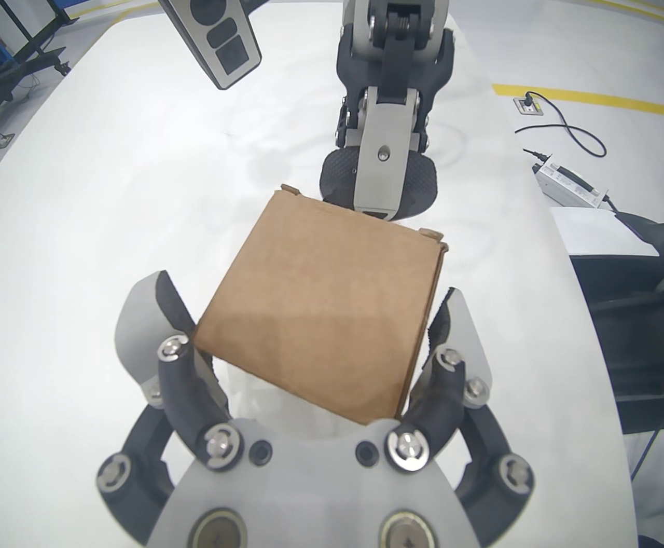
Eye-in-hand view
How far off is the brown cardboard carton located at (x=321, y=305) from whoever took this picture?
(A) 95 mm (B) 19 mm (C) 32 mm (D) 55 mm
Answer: A
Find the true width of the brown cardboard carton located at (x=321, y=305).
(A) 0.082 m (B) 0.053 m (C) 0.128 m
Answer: A
